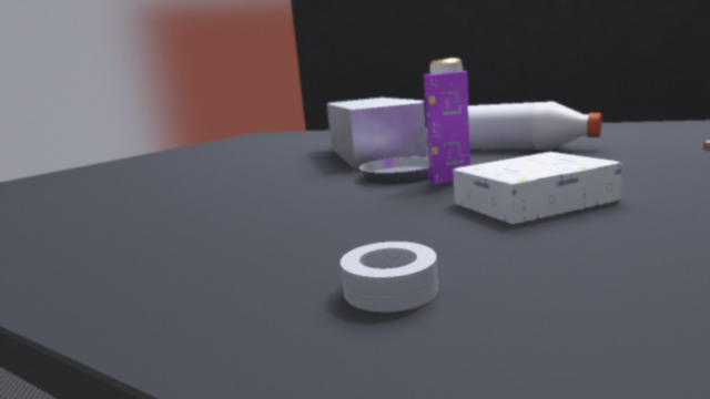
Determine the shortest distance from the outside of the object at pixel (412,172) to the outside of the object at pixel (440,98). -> Approx. 0.6 centimetres.
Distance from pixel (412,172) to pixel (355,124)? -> Approx. 13.8 centimetres.
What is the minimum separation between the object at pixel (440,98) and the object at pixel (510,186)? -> Approx. 7.1 centimetres.
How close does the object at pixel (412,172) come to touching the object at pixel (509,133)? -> Approx. 11.6 centimetres.
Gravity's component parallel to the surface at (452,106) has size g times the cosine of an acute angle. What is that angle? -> Approx. 0°.
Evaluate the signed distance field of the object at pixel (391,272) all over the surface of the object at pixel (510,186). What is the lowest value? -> Approx. 11.0 centimetres.
